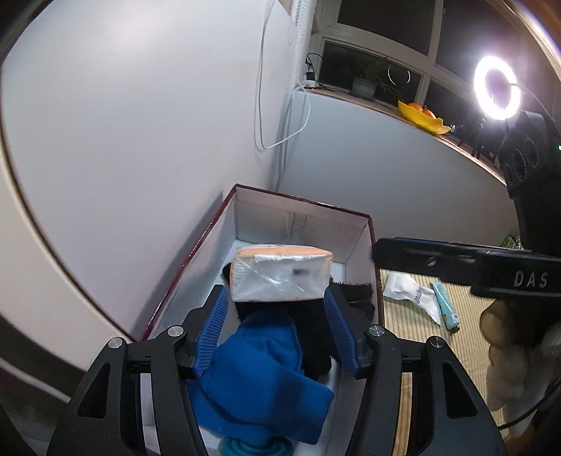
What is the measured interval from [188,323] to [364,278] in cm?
19.9

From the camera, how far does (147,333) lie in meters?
0.127

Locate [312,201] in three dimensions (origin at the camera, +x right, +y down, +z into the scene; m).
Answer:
(0.045, -0.040, 0.266)

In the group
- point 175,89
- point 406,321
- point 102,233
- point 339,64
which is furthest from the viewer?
point 339,64

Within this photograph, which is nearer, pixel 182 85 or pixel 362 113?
pixel 182 85

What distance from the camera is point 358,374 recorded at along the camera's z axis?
61mm

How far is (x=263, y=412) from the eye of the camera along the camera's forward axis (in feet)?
0.401

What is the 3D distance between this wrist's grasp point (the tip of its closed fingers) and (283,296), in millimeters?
41

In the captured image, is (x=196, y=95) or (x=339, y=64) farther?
(x=339, y=64)

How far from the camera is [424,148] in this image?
50.3cm

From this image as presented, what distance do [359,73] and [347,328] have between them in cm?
133.2

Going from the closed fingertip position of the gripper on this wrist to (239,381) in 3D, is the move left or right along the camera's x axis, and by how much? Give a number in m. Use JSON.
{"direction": "left", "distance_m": 0.029}

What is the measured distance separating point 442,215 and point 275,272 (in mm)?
763

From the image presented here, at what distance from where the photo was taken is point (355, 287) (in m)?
0.212

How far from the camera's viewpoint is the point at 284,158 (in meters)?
0.639

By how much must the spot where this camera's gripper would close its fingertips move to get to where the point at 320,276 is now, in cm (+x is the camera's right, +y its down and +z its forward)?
(3.6, 0.0, 4.3)

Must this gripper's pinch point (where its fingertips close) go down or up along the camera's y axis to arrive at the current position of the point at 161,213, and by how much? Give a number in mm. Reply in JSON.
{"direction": "up", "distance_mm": 50}

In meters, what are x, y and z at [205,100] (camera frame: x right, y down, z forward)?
(-0.062, -0.117, 0.156)

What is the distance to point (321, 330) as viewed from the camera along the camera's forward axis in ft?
0.636

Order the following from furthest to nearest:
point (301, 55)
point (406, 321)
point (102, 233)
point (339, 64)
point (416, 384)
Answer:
point (339, 64) > point (301, 55) > point (406, 321) > point (102, 233) > point (416, 384)

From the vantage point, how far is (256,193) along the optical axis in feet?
0.890

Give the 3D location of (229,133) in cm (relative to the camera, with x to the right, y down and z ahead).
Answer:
(-5.6, -12.0, 23.5)

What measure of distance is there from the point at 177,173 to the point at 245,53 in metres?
0.173

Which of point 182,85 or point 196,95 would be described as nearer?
point 182,85

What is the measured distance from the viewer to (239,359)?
15.0cm

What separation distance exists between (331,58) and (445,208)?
3.238ft

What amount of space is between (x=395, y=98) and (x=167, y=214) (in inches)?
50.28
